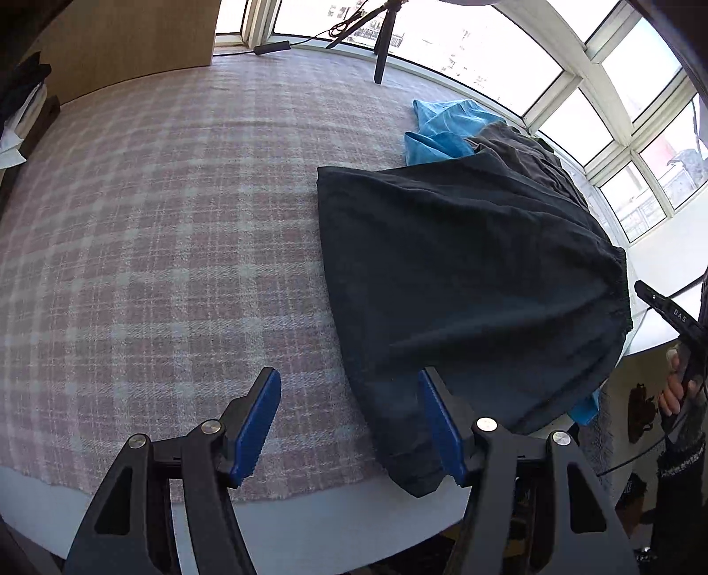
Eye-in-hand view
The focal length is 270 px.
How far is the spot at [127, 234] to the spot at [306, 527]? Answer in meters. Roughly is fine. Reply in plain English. Going straight from the spot at [127, 234] to the spot at [306, 527] covers 0.24 m.
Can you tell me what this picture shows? A wide-angle view of a surface covered with plaid fabric, with a few crumpled garments or cloths on it, windows behind, and two dark gripper jaws in the foreground.
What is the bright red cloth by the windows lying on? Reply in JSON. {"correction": "The bright cloth by the windows is blue, not red.", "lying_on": "a plaid cloth"}
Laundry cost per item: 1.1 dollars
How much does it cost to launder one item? It costs 1.1 dollars per item.
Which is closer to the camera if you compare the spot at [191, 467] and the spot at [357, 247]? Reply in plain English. Between the spot at [191, 467] and the spot at [357, 247], the one more in the foreground is the spot at [191, 467].
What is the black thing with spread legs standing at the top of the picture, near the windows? It looks like a tripod.
